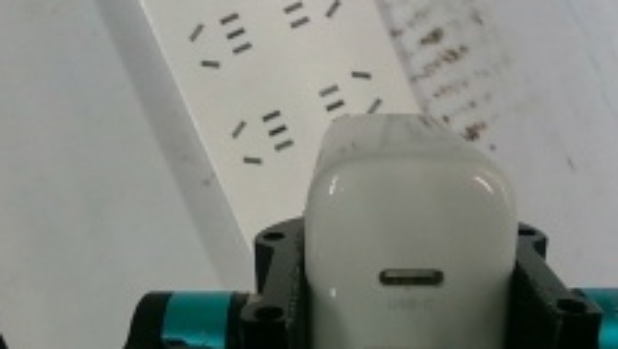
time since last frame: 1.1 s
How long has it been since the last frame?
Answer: It has been 1.1 s since the last frame.
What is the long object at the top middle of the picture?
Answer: A white power strip
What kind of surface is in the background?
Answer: A plain whitish-grey surface
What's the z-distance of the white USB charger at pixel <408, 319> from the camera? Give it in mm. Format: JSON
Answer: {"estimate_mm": 91}
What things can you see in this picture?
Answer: A white USB-C charger held in a black and teal gripper, and a white power strip with rows of socket holes.
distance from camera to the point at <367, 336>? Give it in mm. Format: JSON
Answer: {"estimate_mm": 92}
